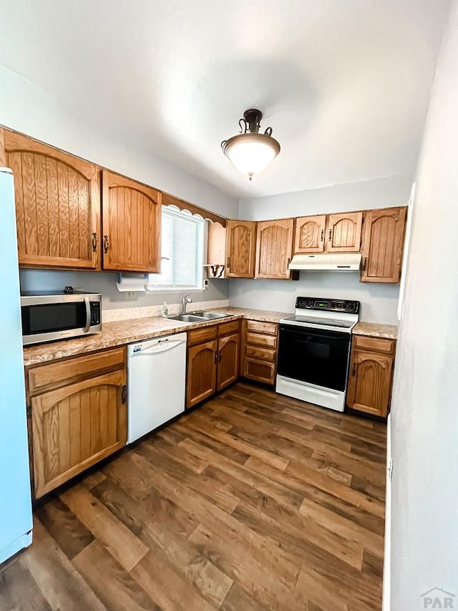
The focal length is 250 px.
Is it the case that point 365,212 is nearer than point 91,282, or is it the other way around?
point 91,282

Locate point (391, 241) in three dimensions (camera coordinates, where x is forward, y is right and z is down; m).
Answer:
(2.66, 1.74, -0.69)

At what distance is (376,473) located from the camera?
6.25 ft

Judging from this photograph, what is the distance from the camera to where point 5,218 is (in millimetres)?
1111

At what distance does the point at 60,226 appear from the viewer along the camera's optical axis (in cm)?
171

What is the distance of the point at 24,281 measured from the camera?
5.82ft

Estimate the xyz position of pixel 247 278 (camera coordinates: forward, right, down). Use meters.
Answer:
(3.87, 0.28, -0.41)

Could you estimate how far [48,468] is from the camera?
4.98 ft

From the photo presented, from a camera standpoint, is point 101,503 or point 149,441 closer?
point 101,503

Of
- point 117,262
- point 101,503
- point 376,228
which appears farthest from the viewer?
point 376,228

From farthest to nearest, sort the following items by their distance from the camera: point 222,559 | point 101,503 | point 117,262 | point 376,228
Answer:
point 376,228 > point 117,262 > point 101,503 > point 222,559

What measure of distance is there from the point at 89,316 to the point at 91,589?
4.76 ft

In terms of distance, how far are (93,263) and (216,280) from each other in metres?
2.05

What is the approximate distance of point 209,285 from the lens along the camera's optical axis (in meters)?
3.66

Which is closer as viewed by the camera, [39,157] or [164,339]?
[39,157]

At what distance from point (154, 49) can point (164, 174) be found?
130cm

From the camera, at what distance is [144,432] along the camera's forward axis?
212 cm

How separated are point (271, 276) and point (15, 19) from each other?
2.92 meters

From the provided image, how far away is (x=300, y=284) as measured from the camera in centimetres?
347

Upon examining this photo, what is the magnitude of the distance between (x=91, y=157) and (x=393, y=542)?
3.00 m

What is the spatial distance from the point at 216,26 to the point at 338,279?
2.67m

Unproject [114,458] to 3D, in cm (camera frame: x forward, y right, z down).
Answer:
(194, -90, 119)

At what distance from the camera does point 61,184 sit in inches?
66.8
